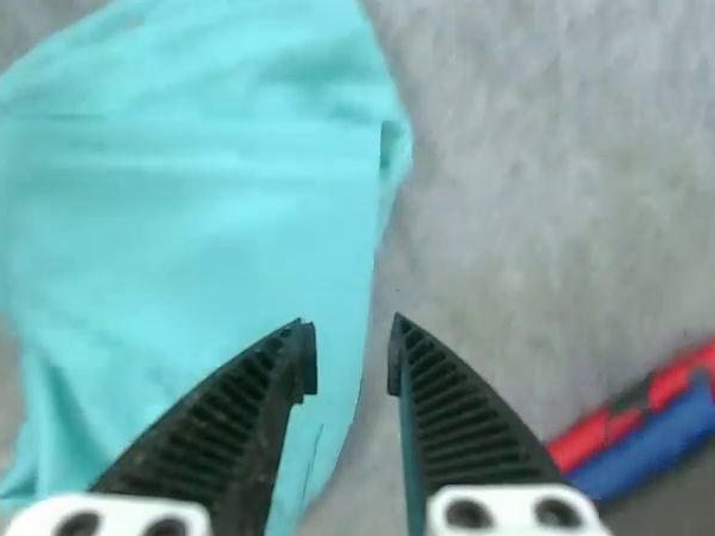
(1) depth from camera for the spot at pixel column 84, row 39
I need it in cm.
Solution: 16.5 cm.
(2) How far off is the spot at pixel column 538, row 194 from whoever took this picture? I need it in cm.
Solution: 19.5 cm.
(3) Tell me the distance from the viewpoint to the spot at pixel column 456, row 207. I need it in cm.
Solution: 19.4 cm.
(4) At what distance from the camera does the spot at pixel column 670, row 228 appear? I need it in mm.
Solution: 203 mm.
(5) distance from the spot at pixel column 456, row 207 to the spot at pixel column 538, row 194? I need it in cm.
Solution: 3.0 cm.
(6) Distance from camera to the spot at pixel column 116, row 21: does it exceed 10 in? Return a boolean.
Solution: False
